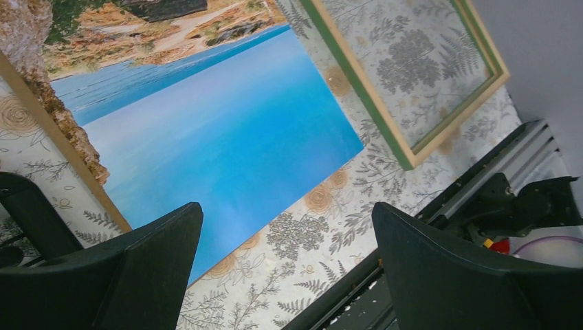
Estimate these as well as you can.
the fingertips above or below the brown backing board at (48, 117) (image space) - Below
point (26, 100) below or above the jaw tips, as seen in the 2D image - Above
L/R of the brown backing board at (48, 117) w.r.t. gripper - Left
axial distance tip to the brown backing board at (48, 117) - 0.138 m
